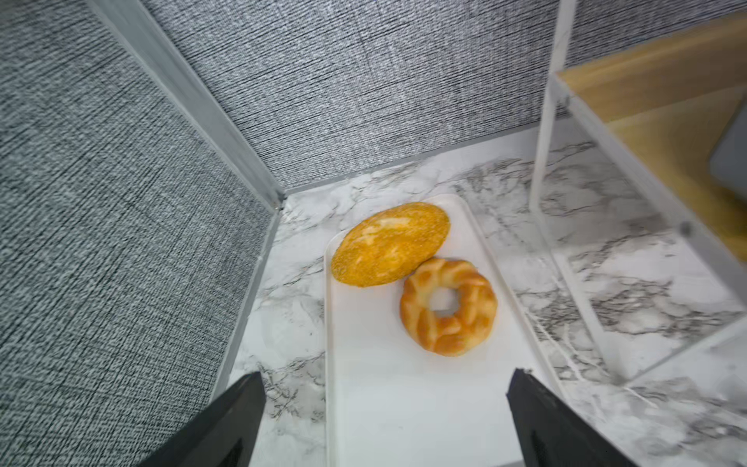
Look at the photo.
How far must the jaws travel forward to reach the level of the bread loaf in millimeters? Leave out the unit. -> 206
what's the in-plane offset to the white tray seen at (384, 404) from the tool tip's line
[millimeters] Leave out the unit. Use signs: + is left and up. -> -2, -163
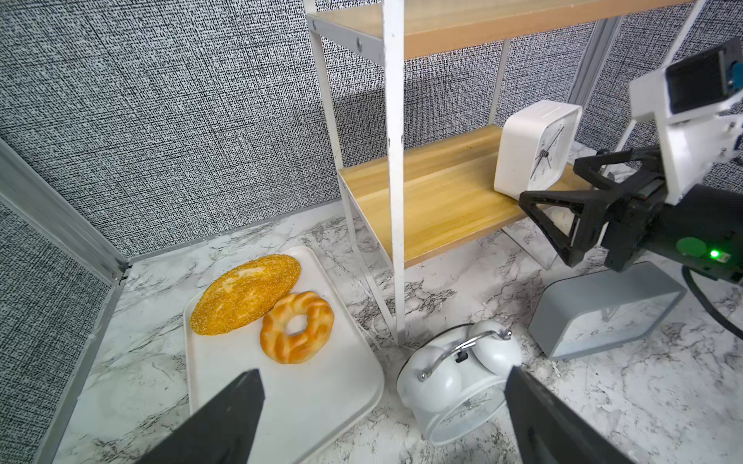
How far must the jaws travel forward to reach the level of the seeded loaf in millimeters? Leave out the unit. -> 236
